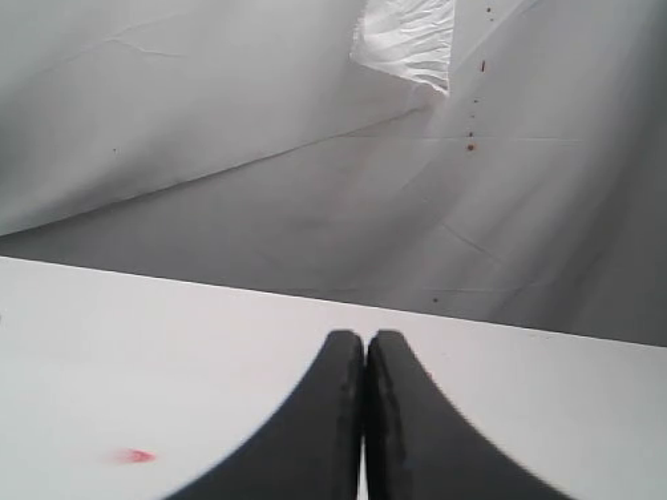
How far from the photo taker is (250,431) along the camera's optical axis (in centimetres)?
49.1

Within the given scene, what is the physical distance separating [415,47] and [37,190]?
1.887 ft

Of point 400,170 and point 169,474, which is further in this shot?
point 400,170

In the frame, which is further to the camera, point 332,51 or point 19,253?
point 19,253

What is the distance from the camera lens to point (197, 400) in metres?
0.521

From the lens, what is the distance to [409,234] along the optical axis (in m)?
0.979

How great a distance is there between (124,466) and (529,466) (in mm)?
285

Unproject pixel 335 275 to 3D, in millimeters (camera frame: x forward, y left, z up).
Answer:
(1010, -3, -40)

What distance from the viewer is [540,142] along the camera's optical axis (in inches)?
35.94

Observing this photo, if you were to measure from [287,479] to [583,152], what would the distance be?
92.9 centimetres

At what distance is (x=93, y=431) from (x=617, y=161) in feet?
2.486

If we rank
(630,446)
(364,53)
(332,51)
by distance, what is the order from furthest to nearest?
(332,51) → (364,53) → (630,446)

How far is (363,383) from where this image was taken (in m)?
0.099

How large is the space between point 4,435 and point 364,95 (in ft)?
2.029

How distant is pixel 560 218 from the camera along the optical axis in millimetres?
945

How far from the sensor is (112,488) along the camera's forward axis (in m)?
0.423

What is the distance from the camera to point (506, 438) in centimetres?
51.6

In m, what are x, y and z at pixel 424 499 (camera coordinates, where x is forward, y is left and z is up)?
(0.064, -0.009, -0.024)

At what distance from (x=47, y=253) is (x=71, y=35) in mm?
335

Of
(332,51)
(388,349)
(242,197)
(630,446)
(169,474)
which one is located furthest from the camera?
(242,197)

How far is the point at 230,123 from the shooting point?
928mm

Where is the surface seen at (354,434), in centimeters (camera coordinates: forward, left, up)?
(8.4, -0.3, -2.3)

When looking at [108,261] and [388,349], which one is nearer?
[388,349]
